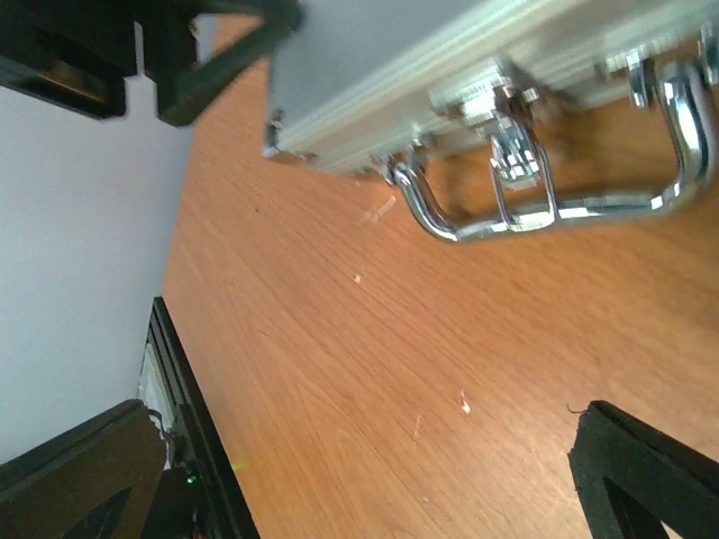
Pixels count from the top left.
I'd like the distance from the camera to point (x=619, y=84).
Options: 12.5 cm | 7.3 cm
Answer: 12.5 cm
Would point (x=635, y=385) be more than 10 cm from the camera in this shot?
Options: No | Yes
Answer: Yes
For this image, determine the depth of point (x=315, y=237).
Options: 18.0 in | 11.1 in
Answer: 11.1 in
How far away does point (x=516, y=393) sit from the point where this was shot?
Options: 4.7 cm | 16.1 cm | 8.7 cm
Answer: 16.1 cm
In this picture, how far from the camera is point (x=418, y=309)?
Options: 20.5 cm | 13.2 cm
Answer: 20.5 cm
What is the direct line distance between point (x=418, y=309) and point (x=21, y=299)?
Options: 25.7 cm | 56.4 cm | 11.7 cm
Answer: 56.4 cm
